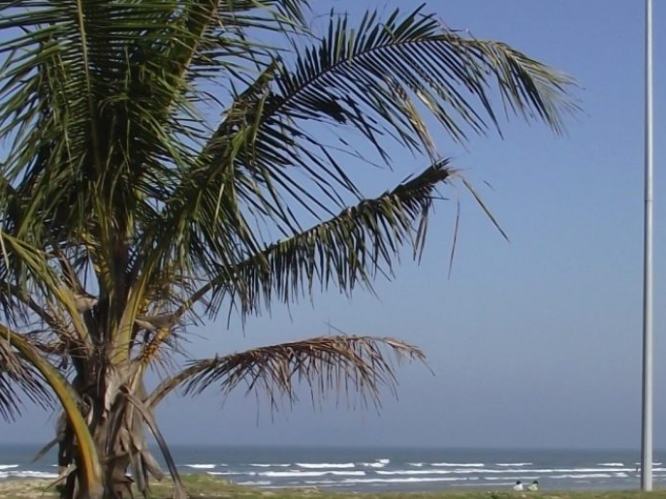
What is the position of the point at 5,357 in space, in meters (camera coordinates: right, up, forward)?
(-2.11, -0.70, 9.90)

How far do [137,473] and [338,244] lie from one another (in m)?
2.27

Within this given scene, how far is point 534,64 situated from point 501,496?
62.9 ft

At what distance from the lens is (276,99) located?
10.8 m

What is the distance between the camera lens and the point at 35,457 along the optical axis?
10090 millimetres

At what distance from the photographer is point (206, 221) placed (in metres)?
10.7

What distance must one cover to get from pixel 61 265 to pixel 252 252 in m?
1.39

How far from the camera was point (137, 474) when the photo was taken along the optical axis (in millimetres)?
10978

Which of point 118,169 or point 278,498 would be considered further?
point 278,498

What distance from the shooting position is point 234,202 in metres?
10.5

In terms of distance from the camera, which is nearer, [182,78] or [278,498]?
[182,78]

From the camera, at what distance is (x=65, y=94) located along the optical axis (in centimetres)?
1040

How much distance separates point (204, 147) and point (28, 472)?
72951 mm

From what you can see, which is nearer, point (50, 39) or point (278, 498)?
point (50, 39)

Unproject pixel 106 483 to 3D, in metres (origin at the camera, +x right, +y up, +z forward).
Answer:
(-1.62, -1.69, 10.90)

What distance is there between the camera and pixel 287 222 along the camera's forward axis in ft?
35.9

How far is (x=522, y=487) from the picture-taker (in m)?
35.6

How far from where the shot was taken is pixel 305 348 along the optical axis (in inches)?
459

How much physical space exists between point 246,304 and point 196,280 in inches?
16.9

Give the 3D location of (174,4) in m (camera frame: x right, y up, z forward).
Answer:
(-1.06, 1.68, 10.26)

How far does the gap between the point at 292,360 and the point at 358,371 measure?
54 cm
